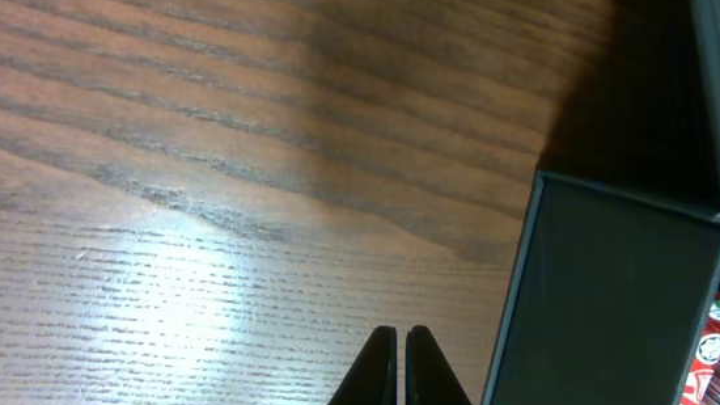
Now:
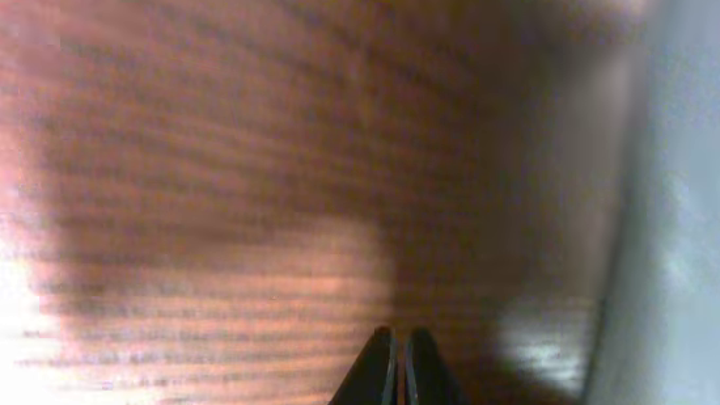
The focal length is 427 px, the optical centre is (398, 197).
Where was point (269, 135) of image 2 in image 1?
out of view
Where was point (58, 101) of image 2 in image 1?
out of view
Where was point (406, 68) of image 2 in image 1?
out of view
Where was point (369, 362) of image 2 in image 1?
on the gripper
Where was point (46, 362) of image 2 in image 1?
out of view
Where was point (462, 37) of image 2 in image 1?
out of view
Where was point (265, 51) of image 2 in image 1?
out of view
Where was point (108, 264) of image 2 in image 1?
out of view
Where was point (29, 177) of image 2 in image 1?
out of view
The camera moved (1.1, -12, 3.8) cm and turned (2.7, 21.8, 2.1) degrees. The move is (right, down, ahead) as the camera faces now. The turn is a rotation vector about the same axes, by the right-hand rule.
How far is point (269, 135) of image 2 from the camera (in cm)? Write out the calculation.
Match in image 1: out of view, so can't triangulate
Depth by eye ≈ 11.0 cm
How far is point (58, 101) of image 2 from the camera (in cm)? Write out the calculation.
Match in image 1: out of view, so can't triangulate
Depth by eye ≈ 8.5 cm
